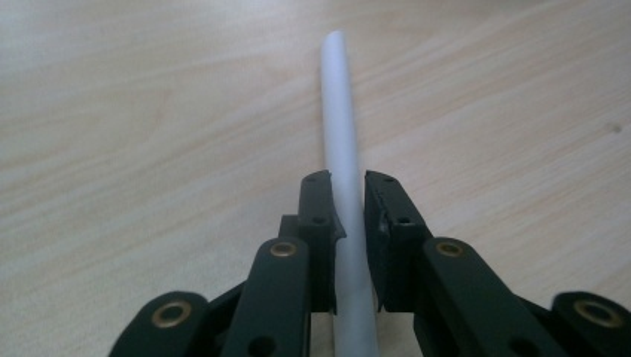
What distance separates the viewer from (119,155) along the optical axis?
13.1 cm

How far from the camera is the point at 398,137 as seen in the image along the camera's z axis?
0.14m

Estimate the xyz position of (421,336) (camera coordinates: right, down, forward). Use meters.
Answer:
(0.024, 0.036, 0.074)

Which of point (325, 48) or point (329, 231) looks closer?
point (329, 231)

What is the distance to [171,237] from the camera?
0.383 feet

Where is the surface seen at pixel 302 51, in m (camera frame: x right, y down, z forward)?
(-0.007, -0.065, 0.163)

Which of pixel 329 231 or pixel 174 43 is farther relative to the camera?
pixel 174 43

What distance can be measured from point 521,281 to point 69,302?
155 mm

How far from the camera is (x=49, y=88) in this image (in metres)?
0.14

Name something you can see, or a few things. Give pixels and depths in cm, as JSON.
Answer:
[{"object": "white tube", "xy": [340, 125], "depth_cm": 12.0}]

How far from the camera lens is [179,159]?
0.13 metres

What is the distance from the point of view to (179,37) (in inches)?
6.43

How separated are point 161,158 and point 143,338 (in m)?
0.09

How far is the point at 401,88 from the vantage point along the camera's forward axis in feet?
0.51

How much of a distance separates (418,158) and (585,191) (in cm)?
7.1

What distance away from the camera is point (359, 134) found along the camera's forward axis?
141 millimetres
